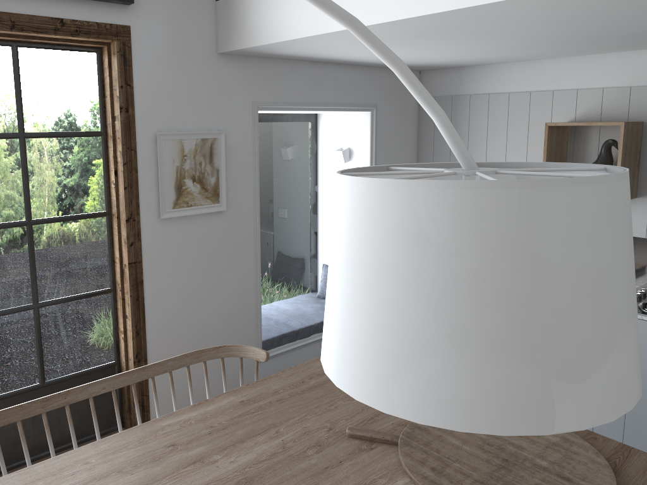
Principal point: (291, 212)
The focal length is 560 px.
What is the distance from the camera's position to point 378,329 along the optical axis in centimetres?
70

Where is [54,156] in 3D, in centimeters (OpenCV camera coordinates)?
(-120, -28, 283)

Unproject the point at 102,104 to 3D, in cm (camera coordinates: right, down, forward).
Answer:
(-100, -57, 295)

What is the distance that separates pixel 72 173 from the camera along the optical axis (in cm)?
290

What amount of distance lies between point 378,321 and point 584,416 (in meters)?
0.25

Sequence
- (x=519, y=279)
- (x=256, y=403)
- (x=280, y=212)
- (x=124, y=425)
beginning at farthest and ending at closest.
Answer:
1. (x=280, y=212)
2. (x=124, y=425)
3. (x=256, y=403)
4. (x=519, y=279)

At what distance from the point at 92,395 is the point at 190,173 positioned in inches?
56.6

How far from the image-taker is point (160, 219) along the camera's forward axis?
310cm

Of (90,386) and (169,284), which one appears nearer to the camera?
(90,386)

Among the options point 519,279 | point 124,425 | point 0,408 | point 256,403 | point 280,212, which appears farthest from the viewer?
point 280,212

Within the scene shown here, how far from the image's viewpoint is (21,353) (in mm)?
2841

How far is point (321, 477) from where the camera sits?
62.8 inches

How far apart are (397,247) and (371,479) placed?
3.80ft

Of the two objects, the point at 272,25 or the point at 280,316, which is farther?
the point at 280,316

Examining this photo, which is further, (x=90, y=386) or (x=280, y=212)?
(x=280, y=212)

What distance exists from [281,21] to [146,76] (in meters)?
0.77

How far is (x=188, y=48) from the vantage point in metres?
3.09

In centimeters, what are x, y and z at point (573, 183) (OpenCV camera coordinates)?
(32, -3, 63)

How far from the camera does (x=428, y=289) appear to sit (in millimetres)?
654

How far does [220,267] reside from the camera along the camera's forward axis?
134 inches

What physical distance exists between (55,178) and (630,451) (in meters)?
2.68

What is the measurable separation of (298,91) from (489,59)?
1286mm

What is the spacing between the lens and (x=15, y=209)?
2.74 metres
